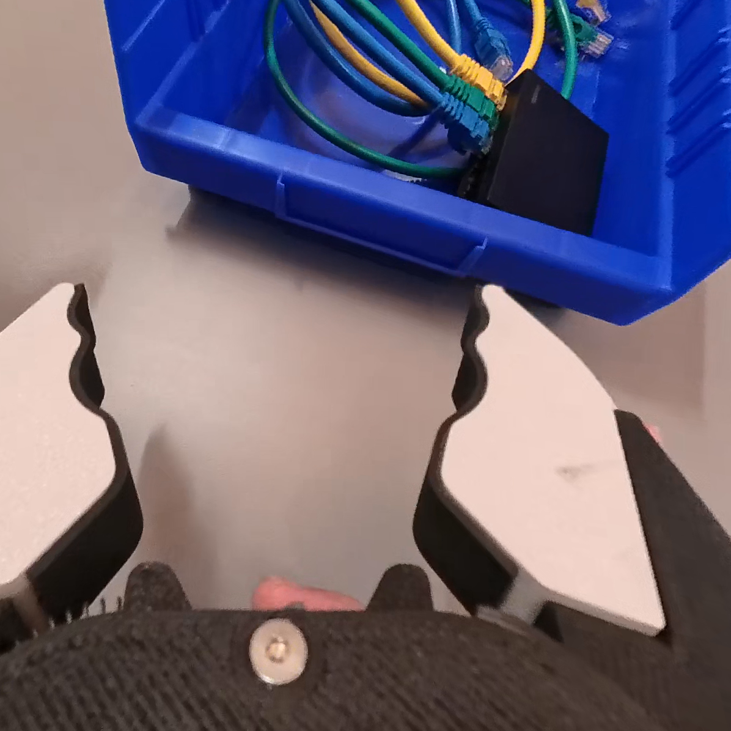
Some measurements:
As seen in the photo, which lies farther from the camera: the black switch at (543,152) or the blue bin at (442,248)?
black switch
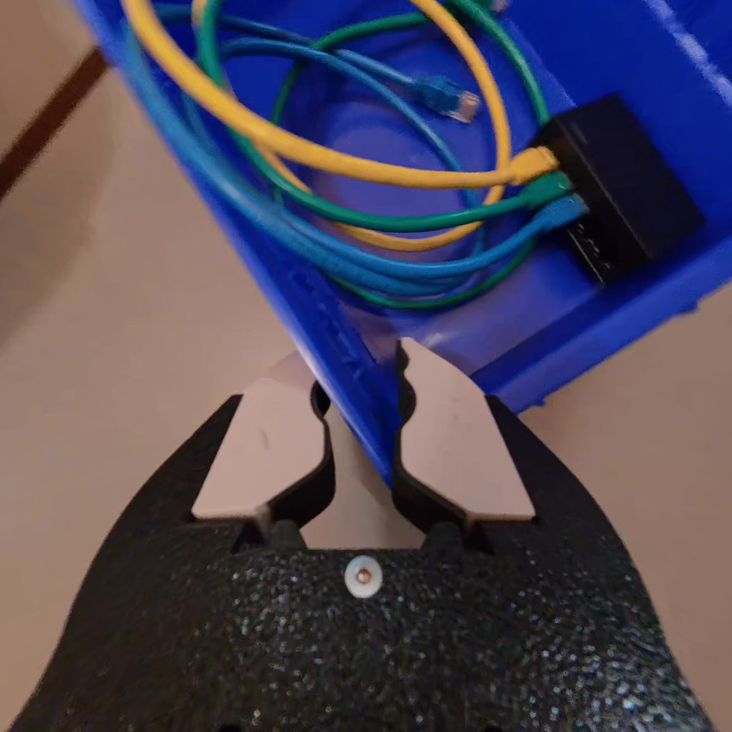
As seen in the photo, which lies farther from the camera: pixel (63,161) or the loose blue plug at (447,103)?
pixel (63,161)
